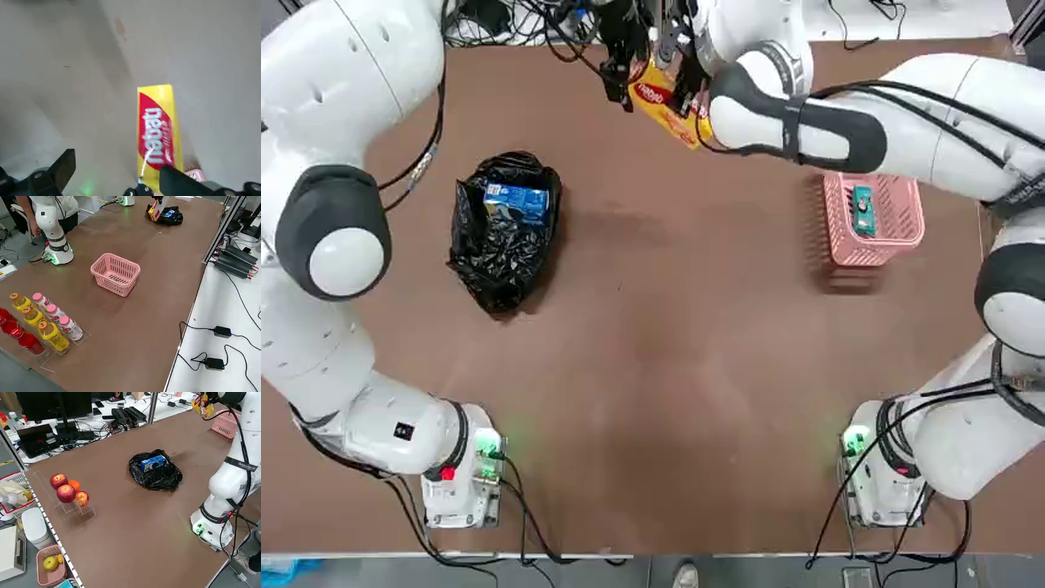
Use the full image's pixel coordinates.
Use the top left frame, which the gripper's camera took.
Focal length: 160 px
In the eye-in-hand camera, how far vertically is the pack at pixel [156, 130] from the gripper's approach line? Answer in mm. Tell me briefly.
It's 21 millimeters up.
